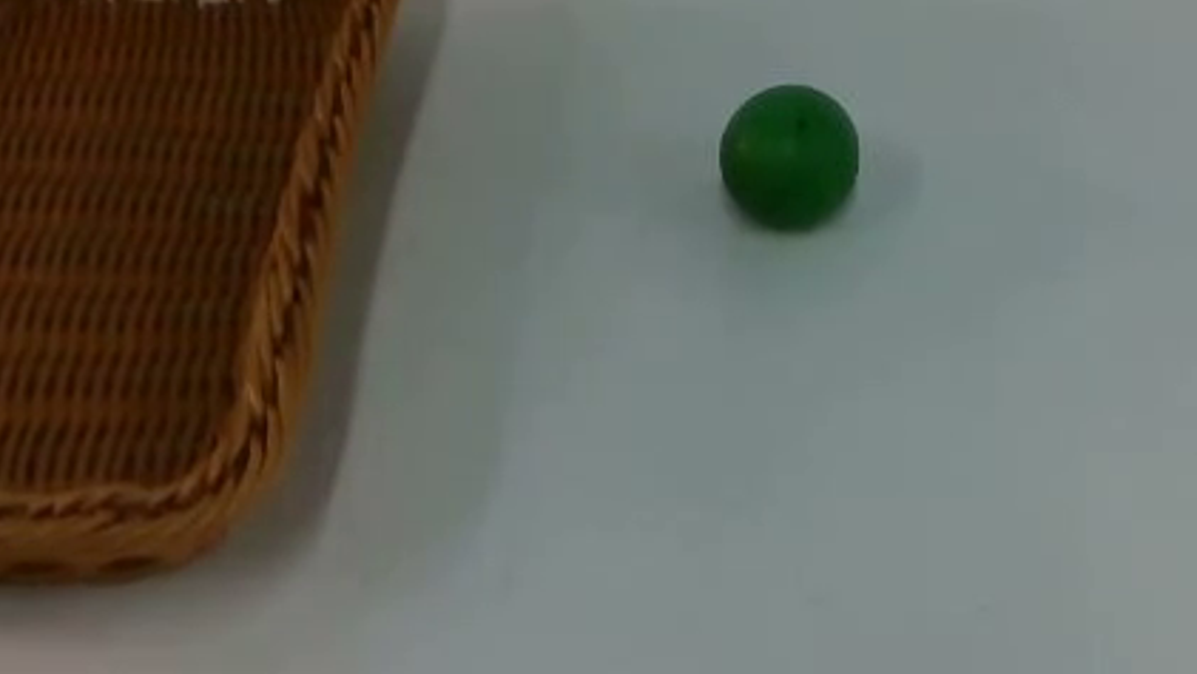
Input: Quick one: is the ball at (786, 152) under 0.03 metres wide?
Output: no
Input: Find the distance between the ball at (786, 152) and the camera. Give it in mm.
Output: The camera is separated from the ball at (786, 152) by 530 millimetres.
